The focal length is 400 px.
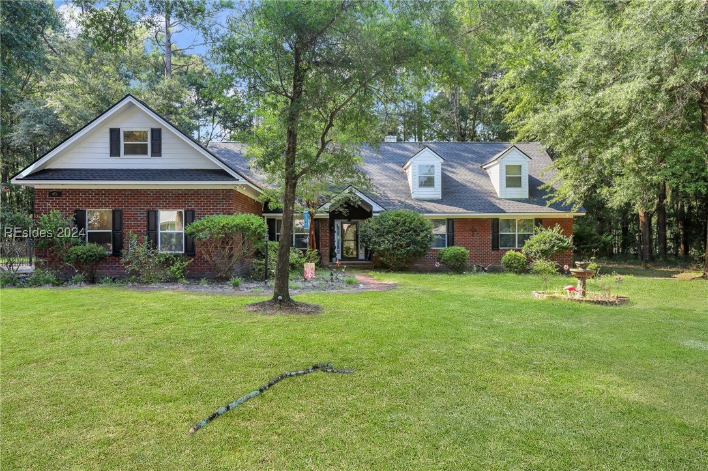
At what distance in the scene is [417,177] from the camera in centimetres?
1806

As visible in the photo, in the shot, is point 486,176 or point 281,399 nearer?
point 281,399

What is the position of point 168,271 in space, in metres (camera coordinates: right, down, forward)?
(-5.28, 1.04, 11.43)

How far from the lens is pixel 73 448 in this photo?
2.74 metres

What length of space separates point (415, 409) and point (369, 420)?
1.45 ft

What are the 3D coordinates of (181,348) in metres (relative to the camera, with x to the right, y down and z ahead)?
(-2.17, 1.42, 5.04)

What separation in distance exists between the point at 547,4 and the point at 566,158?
6.92 metres

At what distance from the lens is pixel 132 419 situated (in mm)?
3146

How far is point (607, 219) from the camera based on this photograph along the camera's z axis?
26.1 metres

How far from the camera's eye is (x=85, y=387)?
3.77m

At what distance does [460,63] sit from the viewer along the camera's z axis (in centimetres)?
705

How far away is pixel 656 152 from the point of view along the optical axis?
12.9 metres

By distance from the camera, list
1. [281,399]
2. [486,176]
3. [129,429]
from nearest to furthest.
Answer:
1. [129,429]
2. [281,399]
3. [486,176]

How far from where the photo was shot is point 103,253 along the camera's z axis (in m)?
11.8

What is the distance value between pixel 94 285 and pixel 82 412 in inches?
359

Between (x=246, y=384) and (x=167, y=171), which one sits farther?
(x=167, y=171)

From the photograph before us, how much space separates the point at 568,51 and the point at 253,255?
14.7 meters

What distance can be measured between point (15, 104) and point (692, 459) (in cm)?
3046

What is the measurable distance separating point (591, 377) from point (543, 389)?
741mm

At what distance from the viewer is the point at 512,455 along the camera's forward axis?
270 cm

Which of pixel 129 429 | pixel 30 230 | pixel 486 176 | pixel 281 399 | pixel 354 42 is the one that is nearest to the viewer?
pixel 129 429

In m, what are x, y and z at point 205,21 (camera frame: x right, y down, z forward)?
(-2.55, -3.68, 6.89)

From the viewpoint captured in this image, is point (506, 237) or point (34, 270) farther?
point (506, 237)
